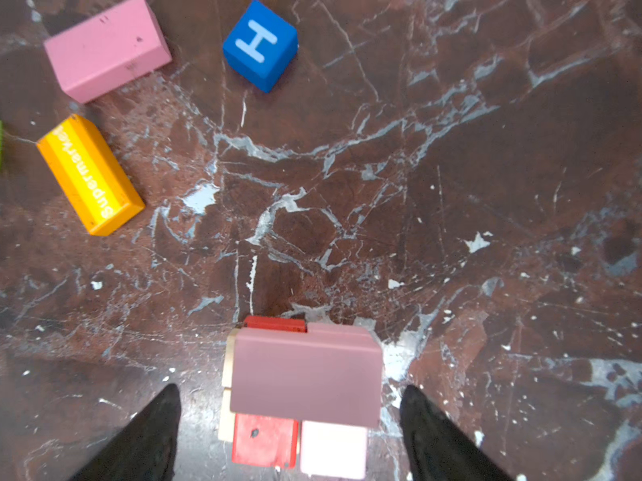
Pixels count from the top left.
To touch the red block at [263, 436] and then the orange Supermarket block at [100, 193], should the gripper travel to the right or left?
=> left
If the pink block at [114, 47] is towed to the right on screen, is it being pulled toward the blue cube at [261, 44]?
=> yes
With x counting up from the image's left edge, would assigning the pink block at [114, 47]'s x to the blue cube at [261, 44] by mistake give an x that is too large or too small?
=> too small
If this photo were printed on thin paper and viewed from the printed side, on which side would the orange Supermarket block at [100, 193] be: right or left?
=> left
